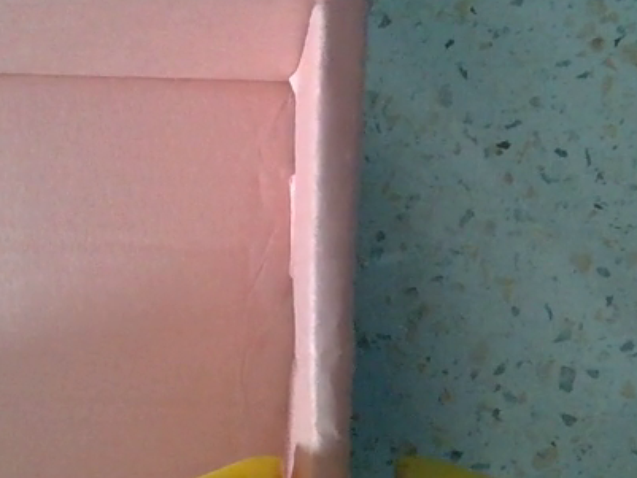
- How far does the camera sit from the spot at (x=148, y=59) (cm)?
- 11 cm
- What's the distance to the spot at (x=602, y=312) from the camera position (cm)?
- 11 cm
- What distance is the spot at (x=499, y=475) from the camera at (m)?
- 0.12 m
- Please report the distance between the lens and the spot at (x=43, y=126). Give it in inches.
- 4 in
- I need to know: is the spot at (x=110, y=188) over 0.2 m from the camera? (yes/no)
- No
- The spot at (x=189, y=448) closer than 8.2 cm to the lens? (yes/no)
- No
